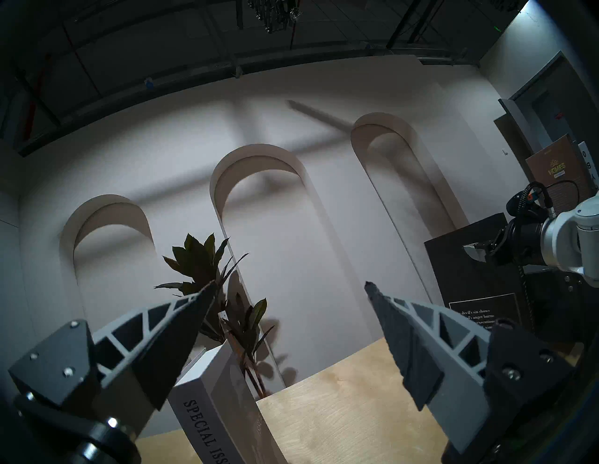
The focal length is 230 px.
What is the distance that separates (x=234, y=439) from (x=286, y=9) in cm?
136.3

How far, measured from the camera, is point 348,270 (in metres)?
1.791

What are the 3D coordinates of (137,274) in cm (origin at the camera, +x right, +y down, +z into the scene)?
(-120.1, 34.1, 164.4)

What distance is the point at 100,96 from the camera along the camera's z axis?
297.3 cm

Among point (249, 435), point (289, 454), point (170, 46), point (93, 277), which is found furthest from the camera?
point (170, 46)

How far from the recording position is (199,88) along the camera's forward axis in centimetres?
194.9

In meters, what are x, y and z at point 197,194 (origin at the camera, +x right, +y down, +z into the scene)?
(-0.726, -0.269, 1.690)

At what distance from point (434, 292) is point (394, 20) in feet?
16.663

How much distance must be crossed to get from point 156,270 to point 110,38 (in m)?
3.304

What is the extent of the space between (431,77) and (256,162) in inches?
97.13

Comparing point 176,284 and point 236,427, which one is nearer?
point 236,427

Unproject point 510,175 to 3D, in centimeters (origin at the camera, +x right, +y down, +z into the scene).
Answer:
(287.2, -72.4, 250.8)

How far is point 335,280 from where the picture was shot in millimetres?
1849

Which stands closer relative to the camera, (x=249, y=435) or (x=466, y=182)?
(x=249, y=435)

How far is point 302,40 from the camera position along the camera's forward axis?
371.1cm

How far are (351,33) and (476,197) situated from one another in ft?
13.098

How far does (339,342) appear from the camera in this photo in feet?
5.665

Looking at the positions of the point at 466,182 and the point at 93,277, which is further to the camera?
the point at 466,182

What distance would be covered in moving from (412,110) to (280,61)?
1.470 meters

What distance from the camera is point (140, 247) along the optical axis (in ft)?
5.581

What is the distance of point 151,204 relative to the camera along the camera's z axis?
1622 millimetres

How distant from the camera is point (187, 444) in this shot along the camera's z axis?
48.9 cm

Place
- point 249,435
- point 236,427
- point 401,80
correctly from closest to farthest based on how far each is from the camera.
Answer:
point 236,427 → point 249,435 → point 401,80
